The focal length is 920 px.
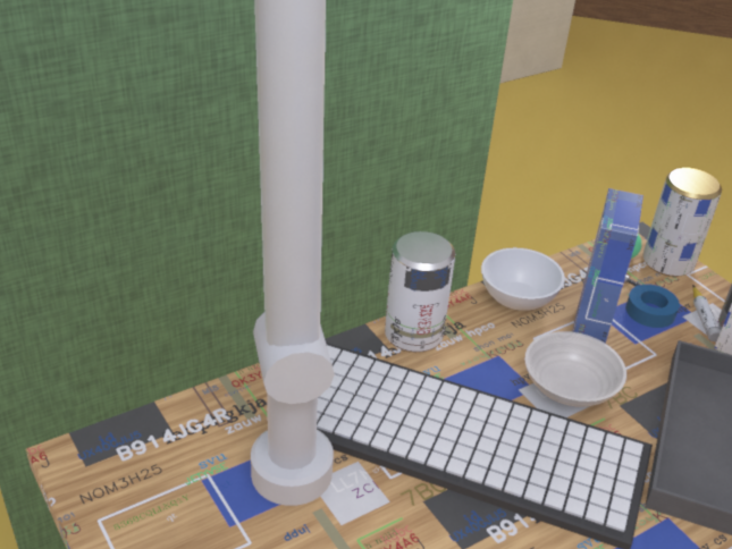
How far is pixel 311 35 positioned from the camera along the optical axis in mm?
577

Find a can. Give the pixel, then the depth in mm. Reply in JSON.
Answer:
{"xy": [681, 221], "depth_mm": 1094}

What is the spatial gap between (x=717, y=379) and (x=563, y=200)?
5.332 ft

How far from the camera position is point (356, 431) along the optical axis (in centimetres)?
88.8

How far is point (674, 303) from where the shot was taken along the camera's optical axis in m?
1.072

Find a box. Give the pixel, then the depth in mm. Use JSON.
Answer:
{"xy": [608, 263], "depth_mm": 945}

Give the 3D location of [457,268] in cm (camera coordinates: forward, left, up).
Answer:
(163.7, -16.4, 1.1)

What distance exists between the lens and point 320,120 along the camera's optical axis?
623 millimetres

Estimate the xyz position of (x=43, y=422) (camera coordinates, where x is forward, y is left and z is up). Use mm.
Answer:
(1312, 462, -212)

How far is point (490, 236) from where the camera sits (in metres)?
2.418

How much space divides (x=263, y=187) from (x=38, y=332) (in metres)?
0.689

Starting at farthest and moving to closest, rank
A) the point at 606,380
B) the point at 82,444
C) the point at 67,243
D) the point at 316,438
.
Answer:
the point at 67,243
the point at 606,380
the point at 82,444
the point at 316,438

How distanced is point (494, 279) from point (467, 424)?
0.250 metres

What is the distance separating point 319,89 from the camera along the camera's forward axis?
0.607 meters

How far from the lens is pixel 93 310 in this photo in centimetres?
125.0

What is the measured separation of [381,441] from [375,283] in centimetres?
67.4

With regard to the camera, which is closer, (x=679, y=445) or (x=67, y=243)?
(x=679, y=445)

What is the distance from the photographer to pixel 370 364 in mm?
963

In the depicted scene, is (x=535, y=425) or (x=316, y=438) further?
(x=535, y=425)
